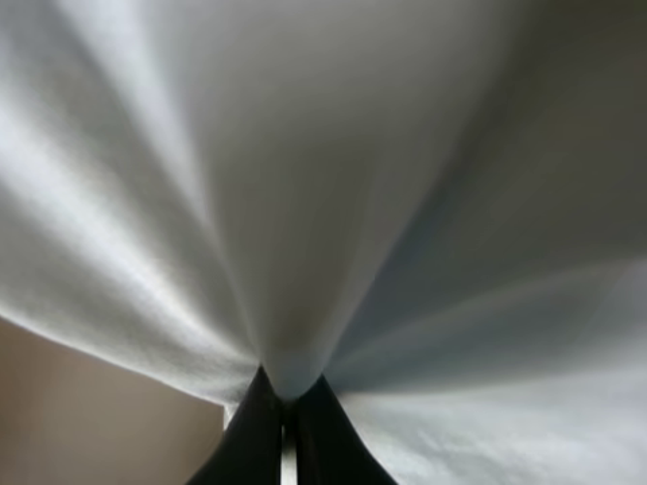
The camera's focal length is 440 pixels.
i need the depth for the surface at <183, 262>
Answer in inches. 3.4 inches
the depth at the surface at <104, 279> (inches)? 3.4 inches
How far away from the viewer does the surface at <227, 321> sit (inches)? 3.7 inches
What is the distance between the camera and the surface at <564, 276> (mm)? 94 millimeters
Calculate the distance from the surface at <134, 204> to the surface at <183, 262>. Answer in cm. 1.5 centimeters
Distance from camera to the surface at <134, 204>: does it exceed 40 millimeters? Yes
